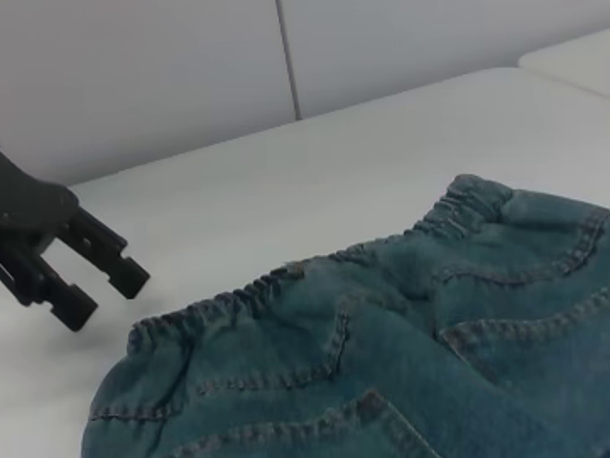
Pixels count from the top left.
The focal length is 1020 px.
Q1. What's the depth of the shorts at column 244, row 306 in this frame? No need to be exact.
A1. ~584 mm

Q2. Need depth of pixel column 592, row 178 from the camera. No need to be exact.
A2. ~682 mm

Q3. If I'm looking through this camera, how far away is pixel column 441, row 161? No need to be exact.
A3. ~757 mm

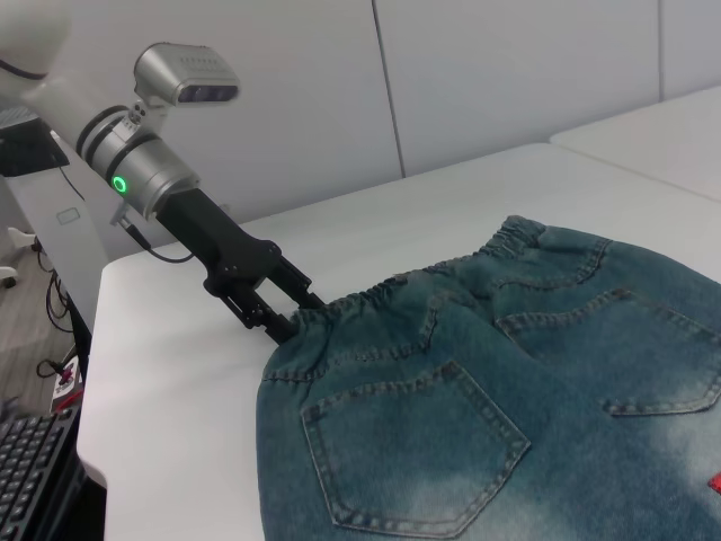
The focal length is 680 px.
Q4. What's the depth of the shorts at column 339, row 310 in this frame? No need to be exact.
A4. ~580 mm

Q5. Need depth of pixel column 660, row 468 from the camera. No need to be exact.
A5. ~368 mm

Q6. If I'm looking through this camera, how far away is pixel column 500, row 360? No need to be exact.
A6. ~473 mm

